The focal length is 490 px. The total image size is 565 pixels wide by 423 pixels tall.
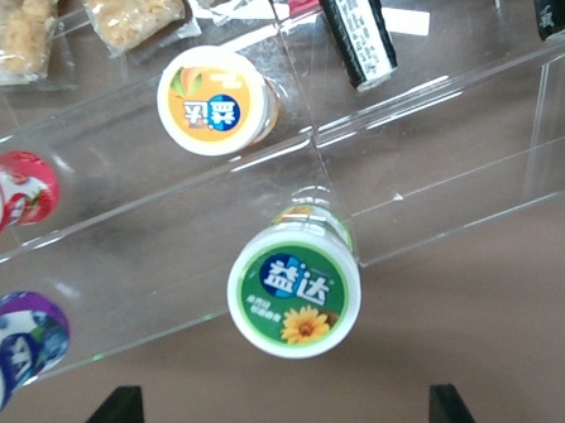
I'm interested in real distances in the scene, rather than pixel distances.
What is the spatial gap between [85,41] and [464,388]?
0.46 metres

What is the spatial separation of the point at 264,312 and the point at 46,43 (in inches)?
12.24

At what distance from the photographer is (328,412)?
0.45 m

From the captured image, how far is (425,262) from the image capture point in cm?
42.0

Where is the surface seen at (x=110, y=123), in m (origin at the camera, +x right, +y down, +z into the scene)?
(-0.148, -0.076, 0.435)

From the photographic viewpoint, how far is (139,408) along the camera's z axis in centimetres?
14.1

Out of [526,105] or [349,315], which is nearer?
[349,315]

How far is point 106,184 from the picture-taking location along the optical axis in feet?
1.46

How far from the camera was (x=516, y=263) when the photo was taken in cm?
41.2

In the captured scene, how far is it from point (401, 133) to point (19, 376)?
1.032 ft

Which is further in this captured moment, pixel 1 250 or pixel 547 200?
pixel 1 250

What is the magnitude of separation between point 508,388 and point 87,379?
1.301 feet

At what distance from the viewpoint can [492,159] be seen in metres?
0.40

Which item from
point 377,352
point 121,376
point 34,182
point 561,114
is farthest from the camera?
point 121,376

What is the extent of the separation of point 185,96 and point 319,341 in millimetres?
140

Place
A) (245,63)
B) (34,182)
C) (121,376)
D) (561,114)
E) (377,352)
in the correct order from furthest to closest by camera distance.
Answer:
(121,376), (377,352), (561,114), (34,182), (245,63)

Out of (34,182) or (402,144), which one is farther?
(402,144)

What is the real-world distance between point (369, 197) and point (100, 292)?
225 millimetres

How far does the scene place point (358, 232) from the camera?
0.42 metres

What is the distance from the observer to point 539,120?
38.8 centimetres

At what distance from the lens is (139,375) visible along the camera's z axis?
1.540 ft

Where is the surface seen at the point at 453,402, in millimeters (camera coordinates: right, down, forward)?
(44, 49, 120)

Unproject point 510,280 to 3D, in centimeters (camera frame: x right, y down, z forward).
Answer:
(20.2, 6.2, 41.4)
